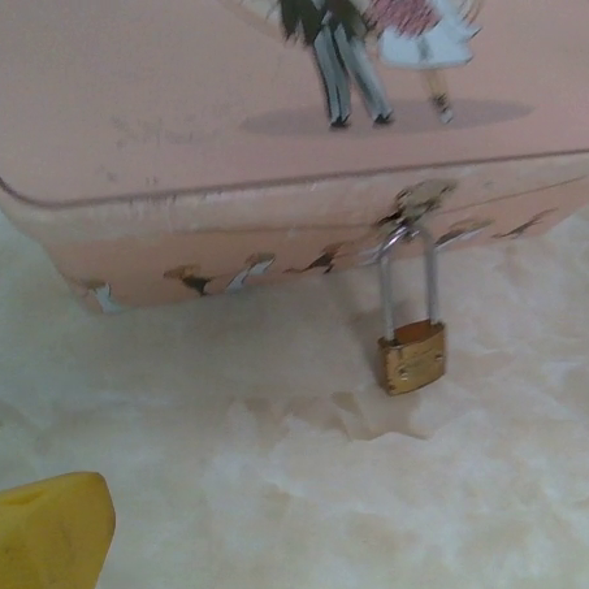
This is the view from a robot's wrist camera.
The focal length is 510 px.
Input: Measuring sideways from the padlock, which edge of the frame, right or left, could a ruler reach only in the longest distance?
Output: left
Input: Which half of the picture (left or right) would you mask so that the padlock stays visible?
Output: left
